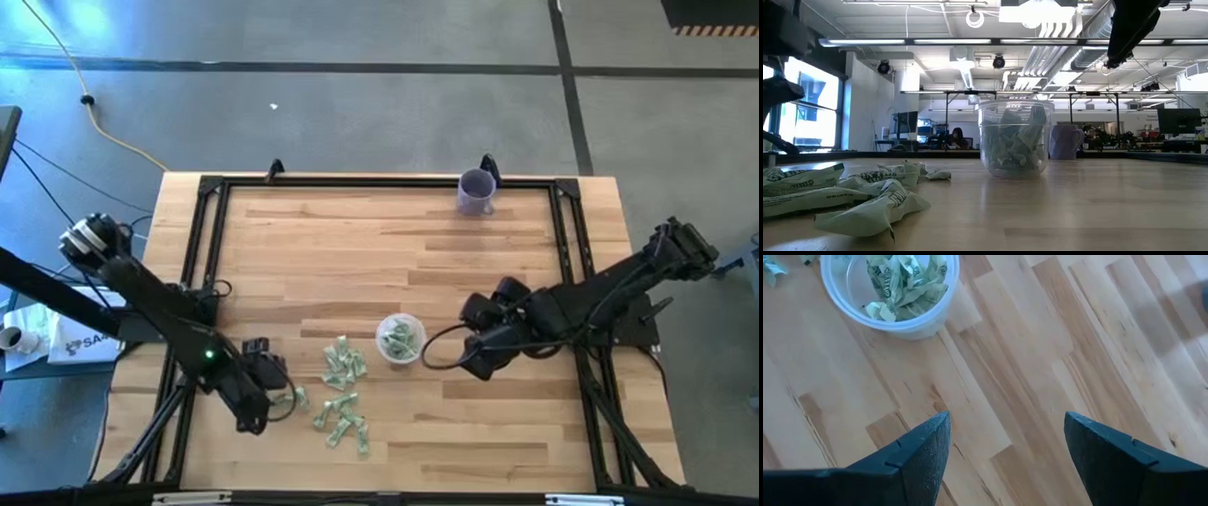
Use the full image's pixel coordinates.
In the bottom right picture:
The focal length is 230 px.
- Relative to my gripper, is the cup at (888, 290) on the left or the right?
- Left, as far as I can tell.
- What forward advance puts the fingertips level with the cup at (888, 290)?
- Roughly 118 mm.
